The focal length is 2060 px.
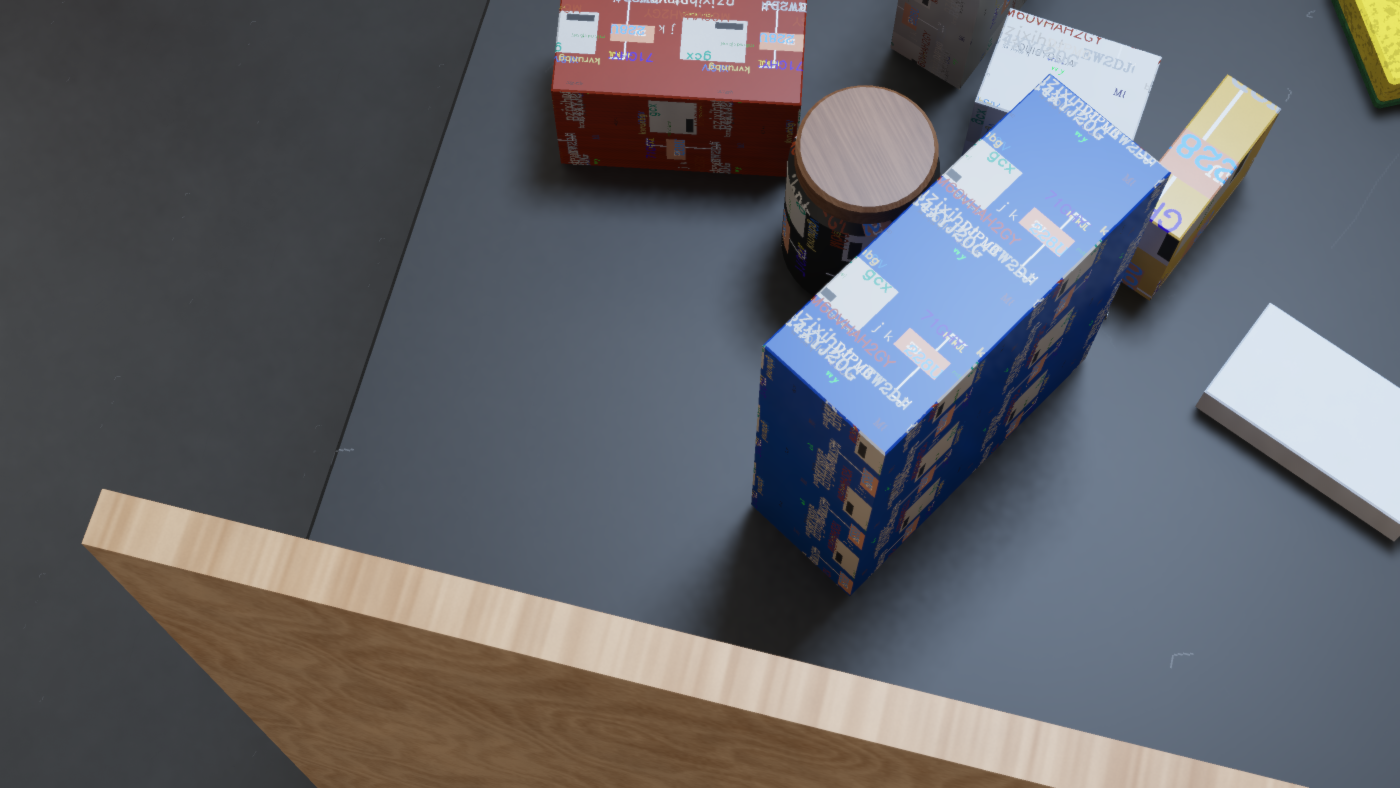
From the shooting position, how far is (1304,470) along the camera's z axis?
932 millimetres

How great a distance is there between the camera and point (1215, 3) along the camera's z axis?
40.60 inches

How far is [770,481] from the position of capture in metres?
0.884

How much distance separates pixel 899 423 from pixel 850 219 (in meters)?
0.163

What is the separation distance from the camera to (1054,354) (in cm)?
88.0

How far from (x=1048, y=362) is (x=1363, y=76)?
0.858 ft

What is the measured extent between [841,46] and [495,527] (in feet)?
0.978

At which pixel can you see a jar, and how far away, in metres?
(852,178), 0.881 metres

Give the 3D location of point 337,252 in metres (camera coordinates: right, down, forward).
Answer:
(-0.327, -0.128, 1.857)

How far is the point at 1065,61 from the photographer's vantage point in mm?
938

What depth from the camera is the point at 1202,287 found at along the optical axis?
975 millimetres

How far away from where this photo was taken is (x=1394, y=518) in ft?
2.996

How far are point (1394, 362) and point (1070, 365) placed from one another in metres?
0.157

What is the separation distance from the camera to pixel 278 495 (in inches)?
69.86

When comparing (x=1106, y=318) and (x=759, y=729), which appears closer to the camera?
(x=759, y=729)

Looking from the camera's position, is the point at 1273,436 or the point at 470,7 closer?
the point at 1273,436

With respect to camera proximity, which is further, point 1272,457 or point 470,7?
point 470,7

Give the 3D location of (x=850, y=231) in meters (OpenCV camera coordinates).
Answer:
(0.065, -0.070, 0.893)
